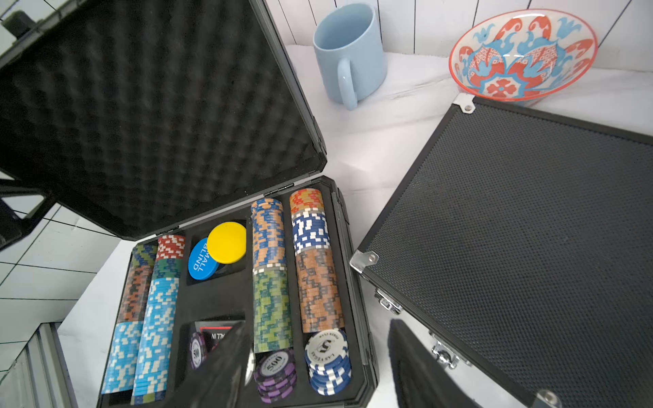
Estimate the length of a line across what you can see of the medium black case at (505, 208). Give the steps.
Real size ~ 21.9 cm
Opposite edges: (505, 104), (505, 389)
Size in the image = 389 - 104 = 285 px
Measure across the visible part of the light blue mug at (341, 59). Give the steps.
Real size ~ 9.5 cm
Opposite edges: (318, 65), (383, 49)
Size in the image = sqrt((383 - 318)**2 + (65 - 49)**2) = 67 px
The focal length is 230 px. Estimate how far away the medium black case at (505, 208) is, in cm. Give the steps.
Distance from the camera = focal length * real size / size in the image = 230 * 21.9 / 285 = 17.7 cm
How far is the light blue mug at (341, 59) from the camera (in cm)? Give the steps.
Distance from the camera = focal length * real size / size in the image = 230 * 9.5 / 67 = 32.6 cm
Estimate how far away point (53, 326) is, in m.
0.46
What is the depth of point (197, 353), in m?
0.24
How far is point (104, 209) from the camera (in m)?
0.31
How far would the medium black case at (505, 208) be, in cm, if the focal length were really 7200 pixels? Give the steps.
Distance from the camera = focal length * real size / size in the image = 7200 * 21.9 / 285 = 553.3 cm
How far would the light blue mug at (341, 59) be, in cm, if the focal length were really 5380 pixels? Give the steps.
Distance from the camera = focal length * real size / size in the image = 5380 * 9.5 / 67 = 762.8 cm
